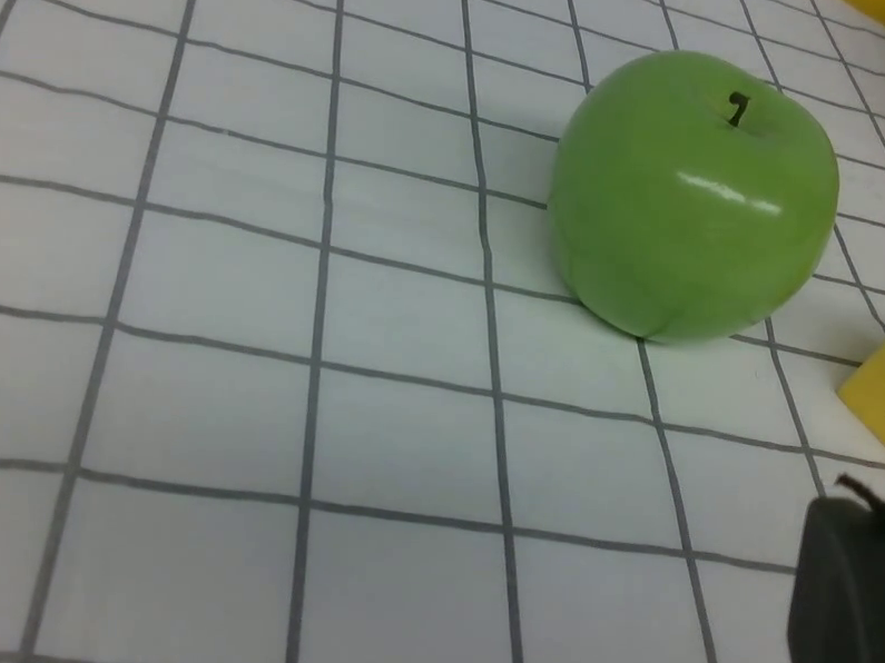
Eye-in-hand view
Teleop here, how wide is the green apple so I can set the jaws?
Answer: ~7 cm
